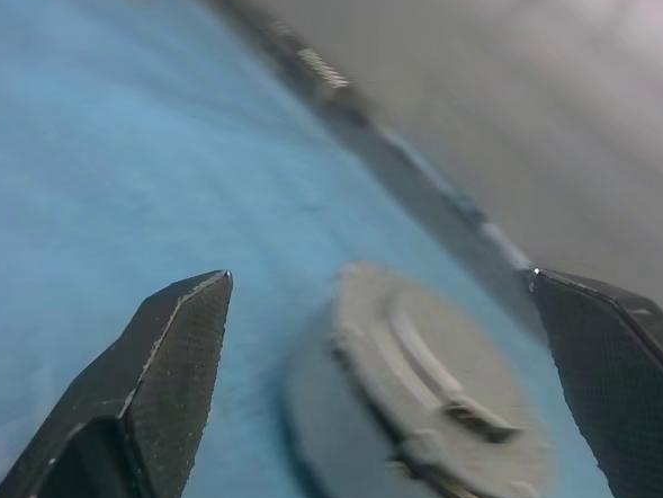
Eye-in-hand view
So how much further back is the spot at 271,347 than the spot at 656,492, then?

75 mm

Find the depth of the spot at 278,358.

137 mm

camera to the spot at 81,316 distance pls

106 mm

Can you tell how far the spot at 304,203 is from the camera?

242 mm

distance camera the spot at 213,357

97 mm

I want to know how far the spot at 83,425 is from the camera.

56 mm

